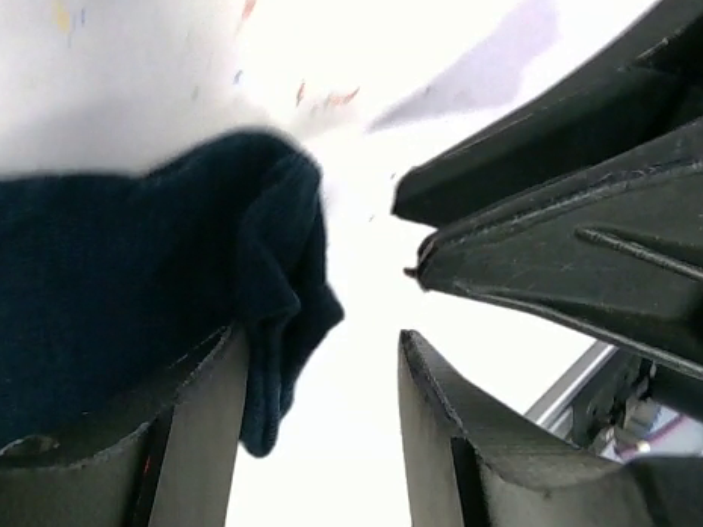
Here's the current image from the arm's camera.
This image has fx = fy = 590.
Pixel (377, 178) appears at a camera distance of 205 millimetres.
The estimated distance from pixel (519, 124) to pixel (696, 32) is 44 millimetres.
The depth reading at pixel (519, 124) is 146 millimetres.
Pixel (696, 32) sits 137 millimetres from the camera.
